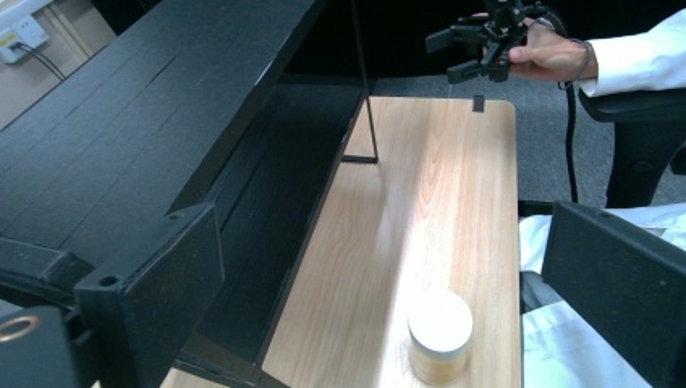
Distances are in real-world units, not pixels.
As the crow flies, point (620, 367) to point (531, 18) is 54.3 centimetres.
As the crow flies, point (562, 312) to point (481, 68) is 39.0 centimetres.
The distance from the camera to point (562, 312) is 49.3 centimetres.
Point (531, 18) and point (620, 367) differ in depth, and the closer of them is point (620, 367).
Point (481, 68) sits 57.0 centimetres from the camera.
